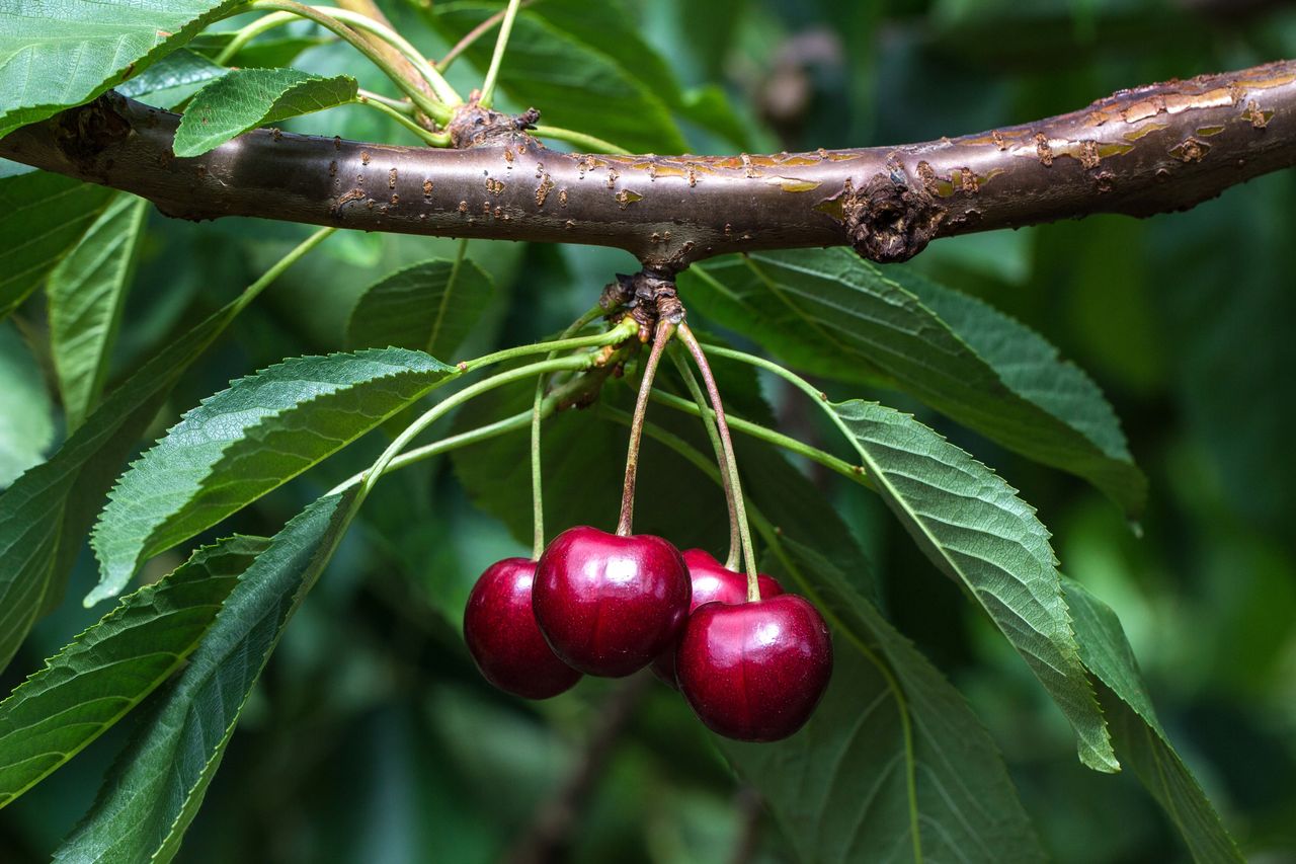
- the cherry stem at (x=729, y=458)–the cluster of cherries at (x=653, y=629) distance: 3.0 cm.
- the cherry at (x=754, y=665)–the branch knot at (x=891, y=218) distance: 7.7 cm.
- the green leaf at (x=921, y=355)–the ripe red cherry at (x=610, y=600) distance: 9.0 cm.
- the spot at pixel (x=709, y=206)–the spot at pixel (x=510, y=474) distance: 7.9 cm.
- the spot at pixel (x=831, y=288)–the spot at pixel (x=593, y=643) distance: 9.2 cm.
